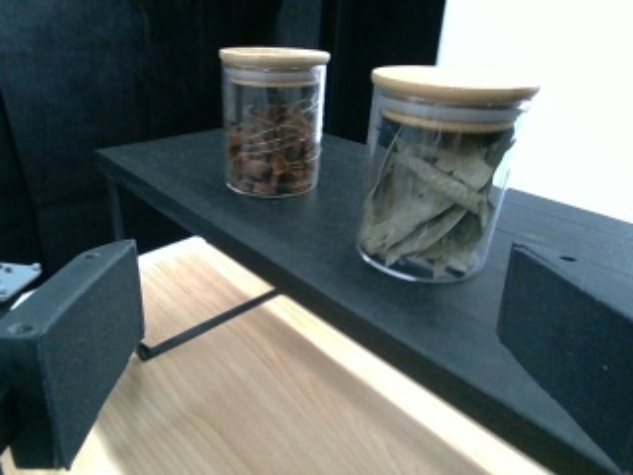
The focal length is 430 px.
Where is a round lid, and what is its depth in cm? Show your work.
Location: (442, 84)
Endpoints: (372, 80), (536, 90)
Size in the image = sqrt((536 - 372)^2 + (90 - 80)^2) = 164 px
Actual size ≈ 6.2 cm
Depth = focal length * actual size / size in the image = 430 * 6.2 / 164 = 16.3 cm
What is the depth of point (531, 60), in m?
1.496
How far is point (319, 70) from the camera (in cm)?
25.6
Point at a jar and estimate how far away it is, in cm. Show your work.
Location: (271, 76)
Endpoints: (274, 48), (274, 196)
Size in the image = 196 - 48 = 148 px
Actual size ≈ 8.7 cm
Depth = focal length * actual size / size in the image = 430 * 8.7 / 148 = 25.3 cm
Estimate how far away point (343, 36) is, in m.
1.530
